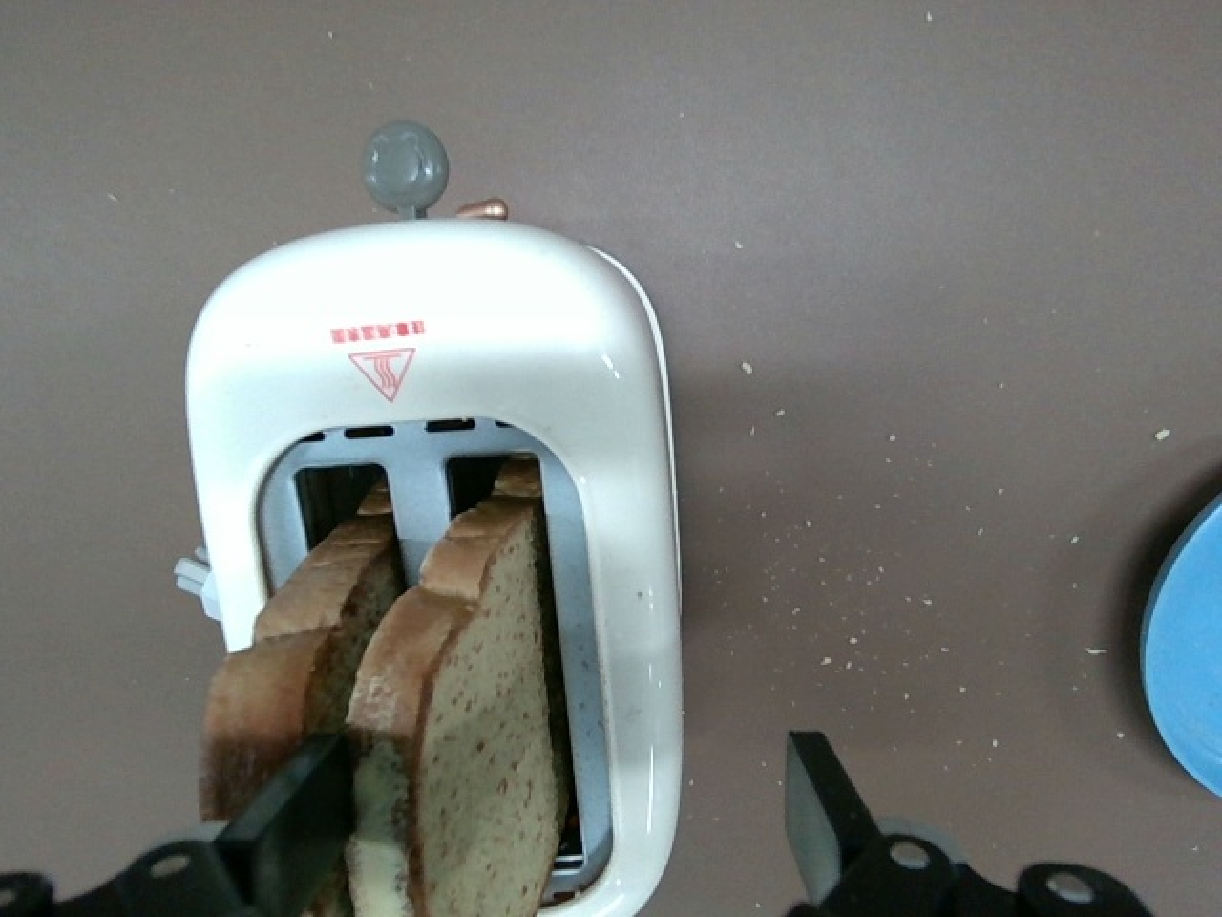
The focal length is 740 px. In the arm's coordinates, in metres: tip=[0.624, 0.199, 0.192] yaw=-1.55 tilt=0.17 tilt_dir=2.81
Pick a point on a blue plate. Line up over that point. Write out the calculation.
Blue plate: at (1180, 631)
Where the gripper would land: (588, 658)
Offset right in the image ~ 0.269 m
Offset up in the image ~ -0.068 m (measured in the arm's xy plane; from this camera angle, the point appears above the landing spot)
Image right, in the arm's axes = (cos(yaw), sin(yaw)) = (cos(-1.55), sin(-1.55)) = (0.021, -1.000)
Image up, in the arm's axes = (-sin(yaw), cos(yaw)) = (1.000, 0.021)
Move = offset right * image right + offset up * image up = 0.269 * (0.021, -1.000) + (-0.068) * (1.000, 0.021) = (-0.062, -0.270) m
Goal = tip + move = (0.624, 0.199) + (-0.062, -0.270) = (0.562, -0.071) m
Distance to move = sqrt((-0.062)**2 + (-0.270)**2) = 0.277 m
Already lined up (within 0.02 m)? 0.277 >= 0.02, so no
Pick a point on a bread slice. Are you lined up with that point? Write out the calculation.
Bread slice: at (461, 782)
Where the gripper would land: (588, 658)
Offset right in the image ~ -0.021 m
Offset up in the image ~ 0.002 m
Image right, in the arm's axes = (cos(yaw), sin(yaw)) = (cos(-1.55), sin(-1.55)) = (0.021, -1.000)
Image up, in the arm's axes = (-sin(yaw), cos(yaw)) = (1.000, 0.021)
Move = offset right * image right + offset up * image up = -0.021 * (0.021, -1.000) + 0.002 * (1.000, 0.021) = (0.002, 0.021) m
Goal = tip + move = (0.624, 0.199) + (0.002, 0.021) = (0.626, 0.220) m
Distance to move = sqrt(0.002**2 + 0.021**2) = 0.021 m
Lined up (within 0.02 m)? 0.021 >= 0.02, so no
